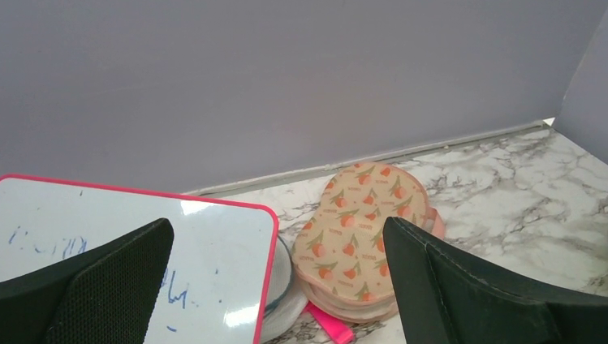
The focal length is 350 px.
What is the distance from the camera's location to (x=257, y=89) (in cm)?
61.1

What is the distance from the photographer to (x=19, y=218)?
1.495 feet

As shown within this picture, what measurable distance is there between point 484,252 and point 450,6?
1.359 ft

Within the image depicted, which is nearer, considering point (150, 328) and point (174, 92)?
point (150, 328)

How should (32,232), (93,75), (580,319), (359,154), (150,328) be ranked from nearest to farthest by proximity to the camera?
1. (580,319)
2. (150,328)
3. (32,232)
4. (93,75)
5. (359,154)

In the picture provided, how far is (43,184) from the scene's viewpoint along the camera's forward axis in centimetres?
47.1

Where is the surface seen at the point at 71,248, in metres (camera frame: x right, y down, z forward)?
(-0.296, 0.098, 0.434)

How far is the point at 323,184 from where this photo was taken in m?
0.703

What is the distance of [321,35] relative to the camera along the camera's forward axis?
58.1cm

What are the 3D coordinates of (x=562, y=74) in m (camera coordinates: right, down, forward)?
(0.560, -0.211, 0.775)

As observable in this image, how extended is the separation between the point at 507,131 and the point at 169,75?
72.5 centimetres

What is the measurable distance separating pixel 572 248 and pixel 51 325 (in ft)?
2.246

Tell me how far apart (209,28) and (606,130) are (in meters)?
0.809

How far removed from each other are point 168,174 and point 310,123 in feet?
0.960

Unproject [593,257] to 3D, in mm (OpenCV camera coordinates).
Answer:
(443, 131, 542)

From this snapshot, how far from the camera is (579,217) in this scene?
1.980ft

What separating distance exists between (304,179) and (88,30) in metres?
0.439

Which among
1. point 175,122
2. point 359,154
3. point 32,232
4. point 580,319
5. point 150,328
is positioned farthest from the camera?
point 359,154

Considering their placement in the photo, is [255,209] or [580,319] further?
[255,209]

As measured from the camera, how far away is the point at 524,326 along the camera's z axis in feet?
0.201

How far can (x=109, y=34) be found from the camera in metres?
0.498

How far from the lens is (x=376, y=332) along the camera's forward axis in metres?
0.470

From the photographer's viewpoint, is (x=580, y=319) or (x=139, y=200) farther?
(x=139, y=200)
